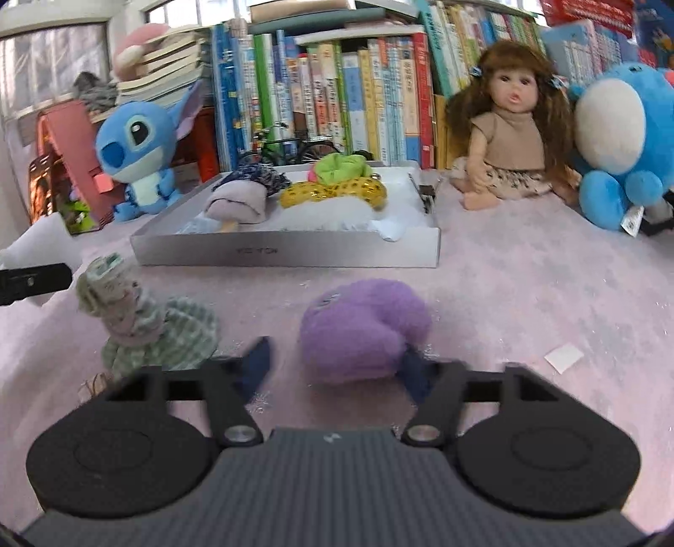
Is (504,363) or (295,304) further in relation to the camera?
(295,304)

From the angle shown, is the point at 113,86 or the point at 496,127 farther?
the point at 113,86

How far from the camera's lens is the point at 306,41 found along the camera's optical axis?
40.2 cm

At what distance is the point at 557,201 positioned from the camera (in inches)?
13.56

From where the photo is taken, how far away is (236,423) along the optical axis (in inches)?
2.35

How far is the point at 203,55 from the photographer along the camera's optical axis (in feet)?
1.311

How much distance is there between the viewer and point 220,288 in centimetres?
24.7

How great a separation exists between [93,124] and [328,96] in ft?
1.479

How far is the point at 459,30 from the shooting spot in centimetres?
38.1

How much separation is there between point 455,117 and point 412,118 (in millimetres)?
93

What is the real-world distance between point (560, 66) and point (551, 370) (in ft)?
1.701

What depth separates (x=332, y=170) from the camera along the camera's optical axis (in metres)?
0.363

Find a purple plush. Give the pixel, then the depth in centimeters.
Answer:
[364, 328], 12.9 centimeters

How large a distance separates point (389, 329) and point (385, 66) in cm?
45.5

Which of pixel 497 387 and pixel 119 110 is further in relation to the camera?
pixel 119 110

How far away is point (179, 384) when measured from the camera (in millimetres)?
76

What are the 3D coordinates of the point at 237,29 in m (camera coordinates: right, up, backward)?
(-0.155, 0.385, -0.378)

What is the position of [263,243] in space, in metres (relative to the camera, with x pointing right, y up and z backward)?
(-0.057, 0.020, -0.253)
